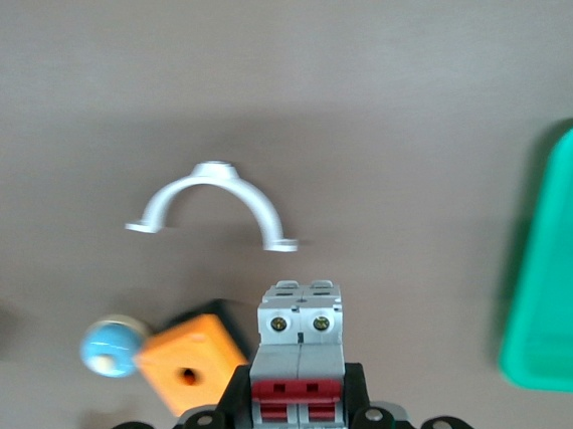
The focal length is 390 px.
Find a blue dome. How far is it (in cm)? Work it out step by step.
Position in the image: (110, 345)
Edges: (102, 375), (120, 321)
Size in the image = √((120 − 102)² + (375 − 321)²) = 57 px
Actual size ≈ 5.5 cm
Depth = focal length × actual size / size in the image = 390 × 5.5 / 57 = 37.6 cm
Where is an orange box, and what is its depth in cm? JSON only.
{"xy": [190, 364], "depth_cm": 35.2}
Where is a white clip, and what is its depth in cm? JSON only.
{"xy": [214, 174], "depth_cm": 34.2}
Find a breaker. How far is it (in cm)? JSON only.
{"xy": [300, 386], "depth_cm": 14.1}
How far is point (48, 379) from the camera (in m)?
0.45
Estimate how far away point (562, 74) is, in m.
0.31
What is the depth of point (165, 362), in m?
0.35
